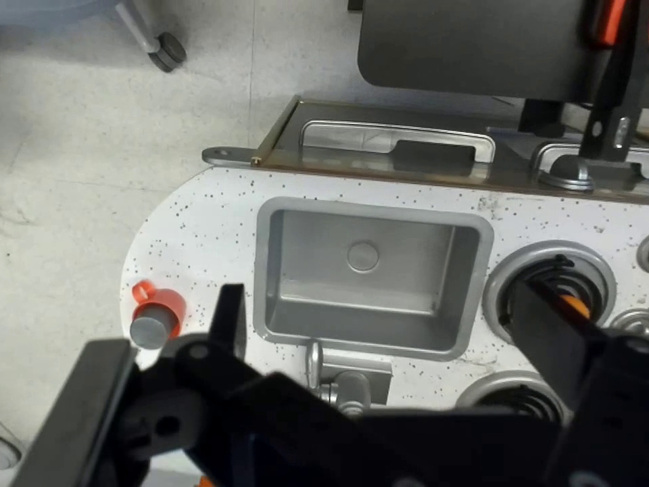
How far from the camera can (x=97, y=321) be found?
125.5 centimetres

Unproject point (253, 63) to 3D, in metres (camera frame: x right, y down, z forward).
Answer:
(-0.145, -0.364, 0.995)

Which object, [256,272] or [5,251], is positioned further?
[5,251]

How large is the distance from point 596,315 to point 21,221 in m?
1.192

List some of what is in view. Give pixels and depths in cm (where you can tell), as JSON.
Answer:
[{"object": "white speckled table", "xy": [203, 230], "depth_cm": 54.5}, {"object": "orange ball", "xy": [576, 306]}, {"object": "sink", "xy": [364, 291], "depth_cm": 63.8}, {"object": "burner", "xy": [548, 250], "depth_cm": 53.0}, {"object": "red cup", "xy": [174, 304], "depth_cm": 55.9}]

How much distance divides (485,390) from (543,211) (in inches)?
8.94

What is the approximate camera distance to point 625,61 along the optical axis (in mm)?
300

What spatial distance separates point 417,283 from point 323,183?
199 millimetres

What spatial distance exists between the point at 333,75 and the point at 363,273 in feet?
1.722

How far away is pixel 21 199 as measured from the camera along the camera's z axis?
113.2cm

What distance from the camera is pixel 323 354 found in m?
0.589

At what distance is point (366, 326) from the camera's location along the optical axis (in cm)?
62.1

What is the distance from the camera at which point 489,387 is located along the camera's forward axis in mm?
602

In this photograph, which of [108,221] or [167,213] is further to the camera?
[108,221]

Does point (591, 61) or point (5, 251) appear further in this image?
point (5, 251)

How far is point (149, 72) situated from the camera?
1011 millimetres

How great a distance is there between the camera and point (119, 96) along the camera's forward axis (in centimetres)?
103.3

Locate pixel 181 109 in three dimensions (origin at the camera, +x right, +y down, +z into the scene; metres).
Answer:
(-0.303, -0.284, 1.036)
